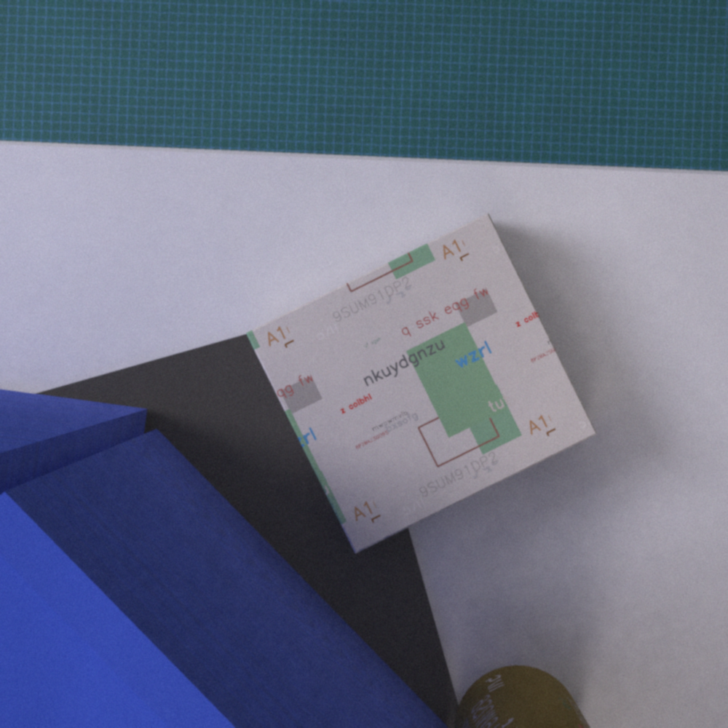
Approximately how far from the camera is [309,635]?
55.0 centimetres

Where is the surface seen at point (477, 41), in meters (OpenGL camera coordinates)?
(0.126, 0.359, -1.481)

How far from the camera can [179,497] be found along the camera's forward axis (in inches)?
21.93

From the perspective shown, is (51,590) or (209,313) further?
(209,313)

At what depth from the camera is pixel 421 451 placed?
24.11 inches

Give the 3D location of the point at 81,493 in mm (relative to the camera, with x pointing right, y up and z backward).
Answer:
(-92, -42, -434)

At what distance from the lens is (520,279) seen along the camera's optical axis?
611mm

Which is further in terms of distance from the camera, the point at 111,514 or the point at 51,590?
the point at 111,514

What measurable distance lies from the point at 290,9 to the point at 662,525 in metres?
0.986

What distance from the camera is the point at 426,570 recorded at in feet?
2.118

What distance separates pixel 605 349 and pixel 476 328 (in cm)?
7.3

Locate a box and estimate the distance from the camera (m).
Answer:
(421, 383), 0.612 m

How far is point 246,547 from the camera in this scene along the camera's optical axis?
0.589m

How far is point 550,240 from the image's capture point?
2.110 ft

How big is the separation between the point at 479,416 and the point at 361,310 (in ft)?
0.240

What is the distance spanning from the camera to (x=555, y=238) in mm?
643

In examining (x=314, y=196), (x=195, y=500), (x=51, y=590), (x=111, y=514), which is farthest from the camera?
(x=314, y=196)

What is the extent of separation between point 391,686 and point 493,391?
0.469 feet
